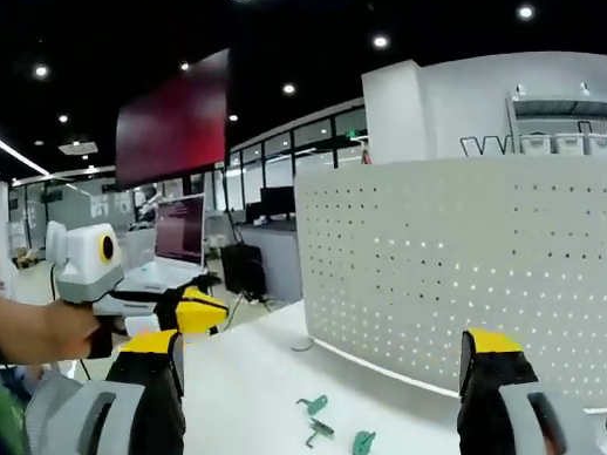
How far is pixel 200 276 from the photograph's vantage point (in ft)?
2.332

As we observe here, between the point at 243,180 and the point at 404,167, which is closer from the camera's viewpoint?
the point at 404,167

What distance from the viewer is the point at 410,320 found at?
0.340m

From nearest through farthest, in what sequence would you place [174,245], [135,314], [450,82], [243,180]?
1. [135,314]
2. [174,245]
3. [450,82]
4. [243,180]

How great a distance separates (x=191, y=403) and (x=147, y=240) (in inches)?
150.02

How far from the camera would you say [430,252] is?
305 mm

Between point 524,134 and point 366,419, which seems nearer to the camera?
point 366,419

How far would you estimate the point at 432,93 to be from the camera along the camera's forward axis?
2.256 meters

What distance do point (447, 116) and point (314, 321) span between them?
8.847ft

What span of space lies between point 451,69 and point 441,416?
3.086 meters

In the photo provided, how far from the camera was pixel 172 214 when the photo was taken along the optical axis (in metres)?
0.822

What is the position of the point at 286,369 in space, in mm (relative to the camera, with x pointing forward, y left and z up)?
(433, 38, -282)

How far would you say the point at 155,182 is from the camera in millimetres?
705

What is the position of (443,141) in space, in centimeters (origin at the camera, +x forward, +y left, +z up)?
(229.4, -153.2, 94.9)

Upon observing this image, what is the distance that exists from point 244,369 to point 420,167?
48.4 centimetres

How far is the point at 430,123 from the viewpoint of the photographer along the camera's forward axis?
2310mm

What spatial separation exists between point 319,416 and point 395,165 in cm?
40.1

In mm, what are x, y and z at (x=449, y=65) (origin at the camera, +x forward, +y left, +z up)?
(2004, -1632, 1857)

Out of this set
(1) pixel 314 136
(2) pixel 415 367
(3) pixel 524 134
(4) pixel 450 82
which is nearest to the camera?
(2) pixel 415 367

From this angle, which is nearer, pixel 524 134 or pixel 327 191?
pixel 327 191

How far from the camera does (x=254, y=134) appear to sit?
16.672 feet

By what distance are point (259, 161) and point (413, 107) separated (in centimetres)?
364.4

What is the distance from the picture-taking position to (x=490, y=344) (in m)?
0.071
